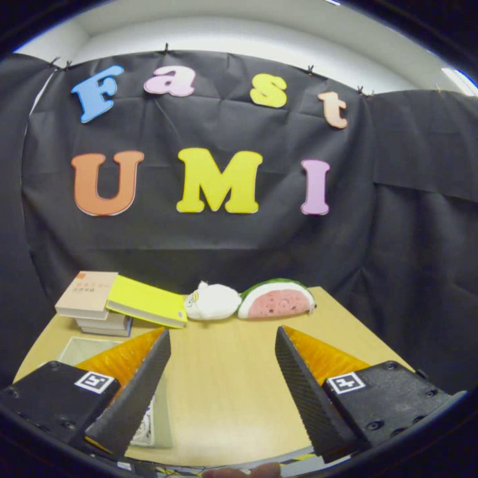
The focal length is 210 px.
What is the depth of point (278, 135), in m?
0.842
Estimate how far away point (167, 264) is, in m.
0.864
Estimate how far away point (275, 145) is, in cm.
85.0
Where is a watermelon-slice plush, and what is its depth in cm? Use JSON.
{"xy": [277, 297], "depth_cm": 67.1}
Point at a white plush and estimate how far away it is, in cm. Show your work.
Location: (212, 303)
Edge pixels: (186, 298), (238, 306)
Size in pixels = √((238 − 186)² + (306 − 298)²) = 53 px
True size ≈ 16.8 cm
Depth = focal length × true size ÷ size in pixels = 210 × 16.8 ÷ 53 = 66.6 cm
